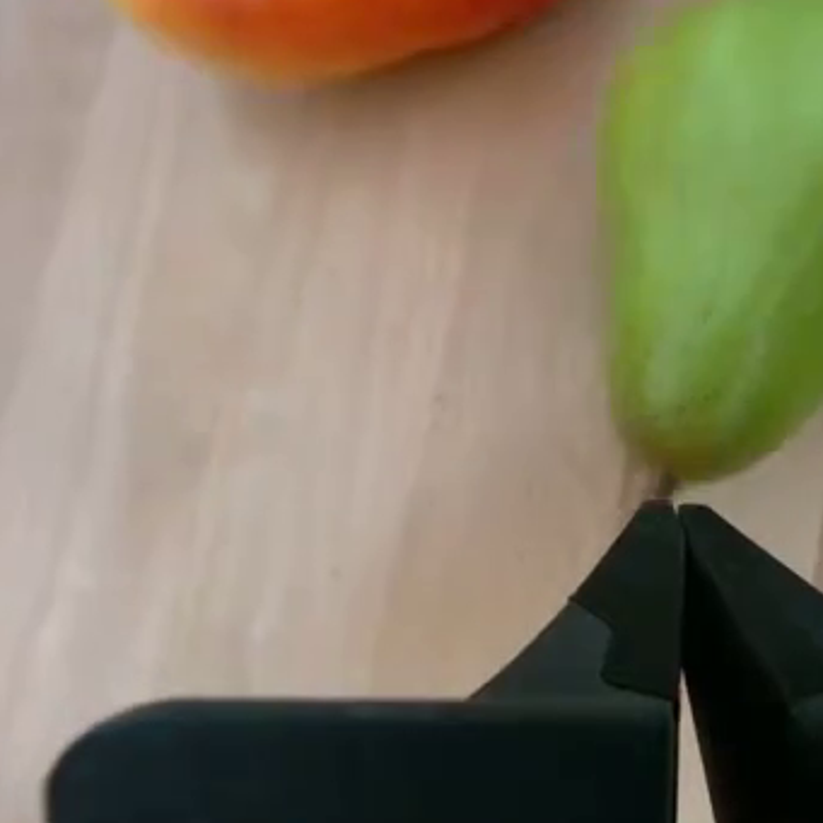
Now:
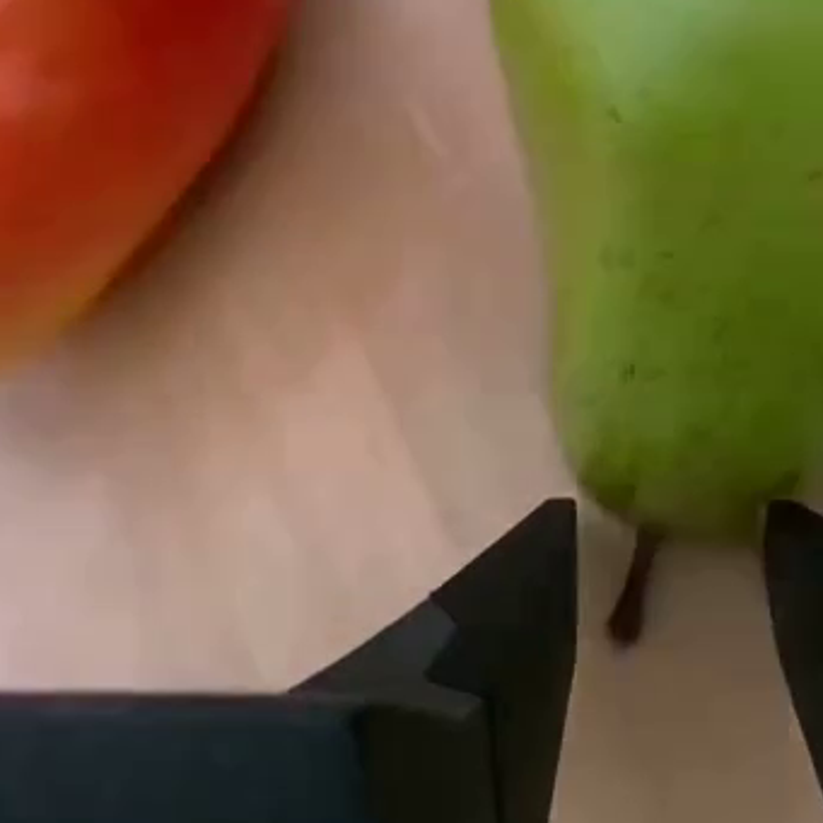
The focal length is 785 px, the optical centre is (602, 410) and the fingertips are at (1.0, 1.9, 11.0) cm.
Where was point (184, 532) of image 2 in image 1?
[302, 240]
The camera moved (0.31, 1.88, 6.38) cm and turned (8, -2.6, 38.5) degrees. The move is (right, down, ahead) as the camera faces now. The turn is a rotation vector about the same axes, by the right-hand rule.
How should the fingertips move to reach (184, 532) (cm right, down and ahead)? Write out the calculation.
In image 1: (302, 240)
Lens distortion: small
With the camera's turn undone = (302, 240) rotated by (-8, 2.6, -38.5) degrees = (336, 552)
Shift in x = 336 - 184 = 152 px
Pixels from centre = 336 - 602 = -266 px
Depth = (focal length * move right - pixels from centre * move ahead) / shift = (785 * 0.31 - (-266) * 6.38) / 152 = (243.35 - (-1697.08)) / 152 = 1940.43 / 152 = 12.8 cm
Right of the camera = (x - centre x) * depth / focal length = (184 - 602) * 12.8 / 785 = -6.8 cm
Down from the camera = (y - centre y) * depth / focal length = (532 - 410) * 12.8 / 785 = 2.0 cm
Offset = (right, down, depth) - fingertips = (-6.8, 2.0, 12.8) - (1.0, 1.9, 11.0) = (-7.8, 0.1, 1.8) cm
If I closed now, would that point be between the fingertips? no
